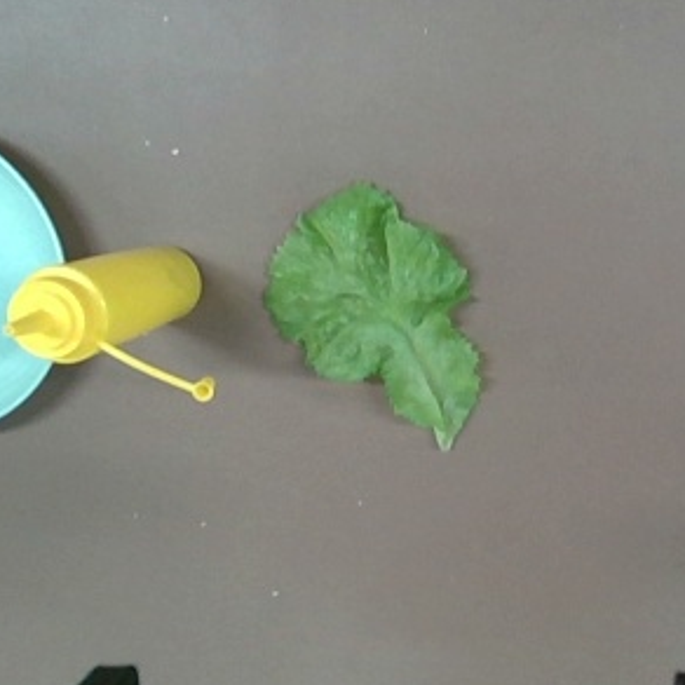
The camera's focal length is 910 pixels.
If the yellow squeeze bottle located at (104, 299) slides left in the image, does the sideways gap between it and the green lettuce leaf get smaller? No.
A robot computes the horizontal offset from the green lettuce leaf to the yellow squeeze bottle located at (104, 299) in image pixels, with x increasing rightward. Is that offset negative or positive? Negative.
